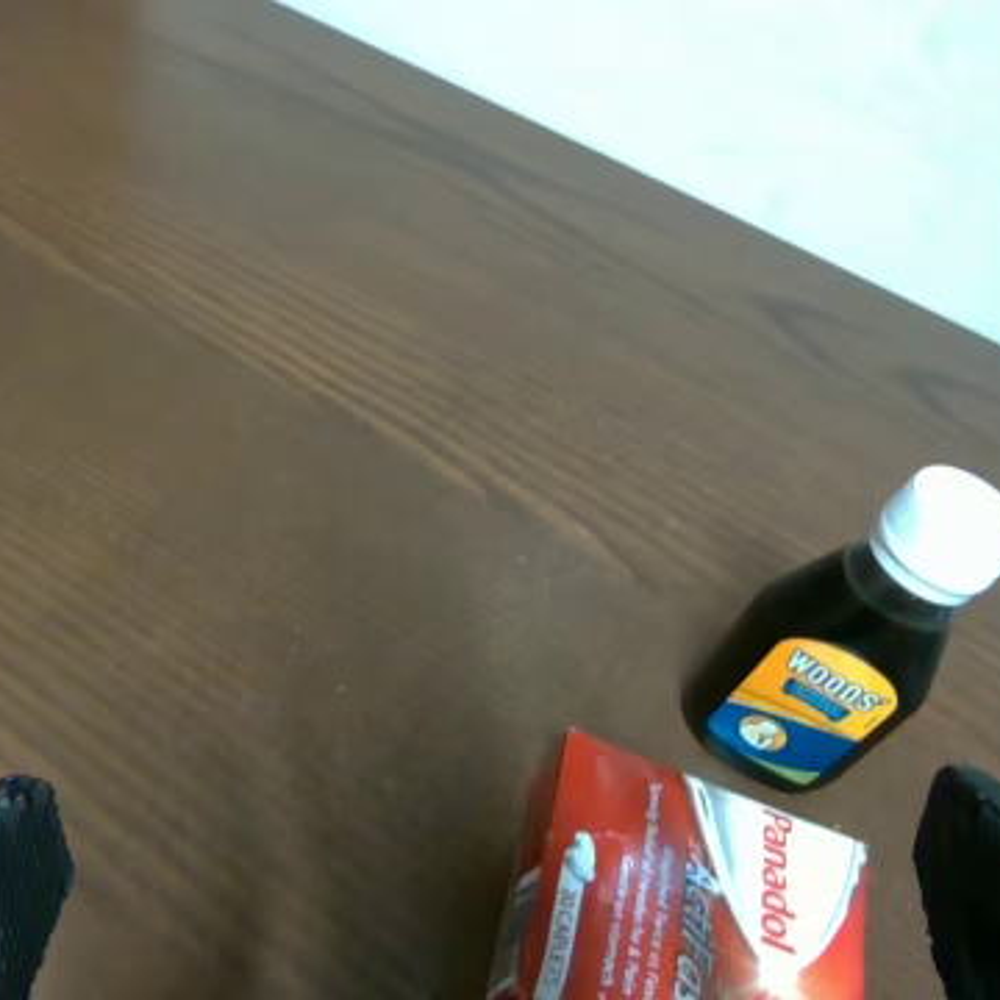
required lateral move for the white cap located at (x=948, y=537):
right
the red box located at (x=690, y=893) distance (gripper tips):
14.3 centimetres
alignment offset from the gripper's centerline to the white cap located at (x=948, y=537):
right 11.4 centimetres and down 2.9 centimetres
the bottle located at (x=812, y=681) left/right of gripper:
right
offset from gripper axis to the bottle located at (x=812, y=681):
right 9.4 centimetres and down 8.2 centimetres
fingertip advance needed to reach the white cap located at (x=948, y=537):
11.8 centimetres
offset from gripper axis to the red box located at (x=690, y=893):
right 5.3 centimetres and down 10.6 centimetres
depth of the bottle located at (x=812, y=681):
24.8 centimetres
